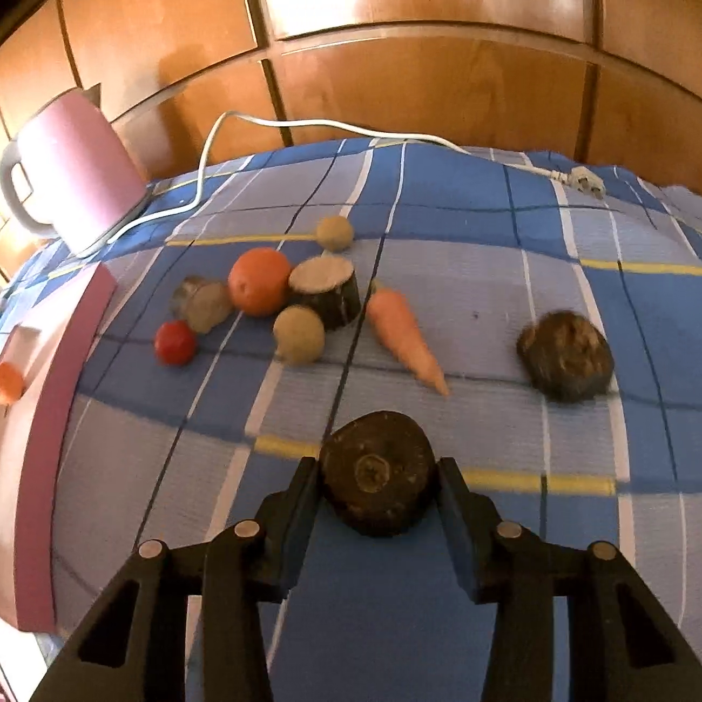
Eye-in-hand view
1. Suppose the image is rotated so its left edge becomes the top edge. Would the dark round fruit at 565,354 be above or below the cut dark stub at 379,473?
below
2. If you scanned the image starting at its right edge, which would you reach last, the cut dark stub or the dark round fruit at 565,354?
the cut dark stub
3. Moving at the same steady speed straight from the camera, which could the gripper reach last, the cut dark stub or the orange at 259,274?
the orange
4. First claim: the small red fruit at 175,342 is not nearer the camera than the cut dark stub. Second claim: the cut dark stub is not nearer the camera than the small red fruit at 175,342. Which is mistaken, the second claim or the first claim?
the second claim
